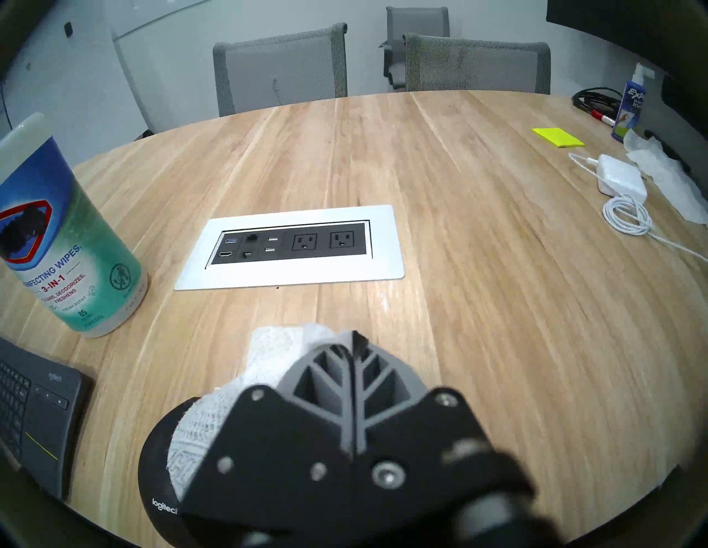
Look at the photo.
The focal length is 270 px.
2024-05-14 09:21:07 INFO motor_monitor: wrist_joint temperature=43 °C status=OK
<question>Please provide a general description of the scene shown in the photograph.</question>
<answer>The photograph shows a light wooden table in a room with grey chairs along its far side. On the table are a container of disinfecting wipes, a keyboard, a white charger with a coiled cable, a yellow pad of notes and a built-in outlet panel. A dark gripper with grey fingers is in the foreground, near a white cloth or wipe and a black Logitech device.</answer>
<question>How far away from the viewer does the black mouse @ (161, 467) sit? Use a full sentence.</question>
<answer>The black mouse @ (161, 467) appears at a camera distance of 0.132 metres.</answer>
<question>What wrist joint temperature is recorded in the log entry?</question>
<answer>The recorded wrist joint temperature is 43 °C.</answer>
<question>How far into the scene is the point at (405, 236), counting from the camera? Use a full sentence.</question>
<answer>In camera coordinates, the point at (405, 236) has a depth of 0.302 metres.</answer>
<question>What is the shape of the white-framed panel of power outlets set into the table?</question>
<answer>A long rectangle</answer>
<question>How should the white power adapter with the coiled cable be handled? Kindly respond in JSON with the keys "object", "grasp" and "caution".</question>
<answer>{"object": "white power adapter", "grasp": "Hold the solid adapter body rather than the cable", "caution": "Avoid pulling or snagging the coiled cable"}</answer>
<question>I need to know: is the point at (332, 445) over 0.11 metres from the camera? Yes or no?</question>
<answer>no</answer>
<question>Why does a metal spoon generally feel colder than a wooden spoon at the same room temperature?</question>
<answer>Metal conducts heat away from the hand more quickly than wood does.</answer>
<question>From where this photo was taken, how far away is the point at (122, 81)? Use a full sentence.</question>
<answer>The point at (122, 81) lies at roughly 1.704 metres from the camera.</answer>
